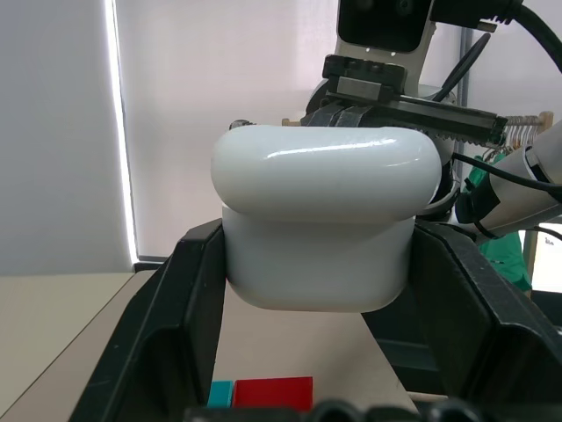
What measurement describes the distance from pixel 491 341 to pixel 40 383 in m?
0.450

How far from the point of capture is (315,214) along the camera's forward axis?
79 mm

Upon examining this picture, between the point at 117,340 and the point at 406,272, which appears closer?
the point at 117,340

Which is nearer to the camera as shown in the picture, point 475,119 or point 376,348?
point 475,119

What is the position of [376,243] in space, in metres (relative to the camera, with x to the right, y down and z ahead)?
(0.024, 0.008, 0.087)

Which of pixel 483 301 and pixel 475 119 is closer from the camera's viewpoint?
pixel 483 301

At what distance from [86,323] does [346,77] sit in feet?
1.666

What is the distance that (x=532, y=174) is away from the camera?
0.283 metres

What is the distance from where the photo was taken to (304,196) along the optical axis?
0.076m

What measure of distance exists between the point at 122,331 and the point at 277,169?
0.043 metres

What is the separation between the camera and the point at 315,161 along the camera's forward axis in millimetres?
74

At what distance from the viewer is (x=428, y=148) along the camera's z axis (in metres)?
0.077

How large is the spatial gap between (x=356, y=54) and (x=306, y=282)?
0.115m

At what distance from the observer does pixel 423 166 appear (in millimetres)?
75

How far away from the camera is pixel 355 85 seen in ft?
0.509

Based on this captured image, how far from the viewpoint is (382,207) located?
77mm

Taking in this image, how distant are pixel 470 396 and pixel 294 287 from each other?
0.147 feet

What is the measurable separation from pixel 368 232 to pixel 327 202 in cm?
1.7

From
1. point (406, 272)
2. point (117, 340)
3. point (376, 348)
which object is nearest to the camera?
point (117, 340)

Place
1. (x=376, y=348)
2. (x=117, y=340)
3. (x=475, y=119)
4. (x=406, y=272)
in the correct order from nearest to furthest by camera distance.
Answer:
(x=117, y=340) < (x=406, y=272) < (x=475, y=119) < (x=376, y=348)

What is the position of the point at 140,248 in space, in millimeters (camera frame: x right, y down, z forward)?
(-444, 115, 1096)

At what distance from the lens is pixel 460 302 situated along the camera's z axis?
0.217ft

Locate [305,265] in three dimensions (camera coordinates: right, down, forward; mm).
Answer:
(6, 14, 90)
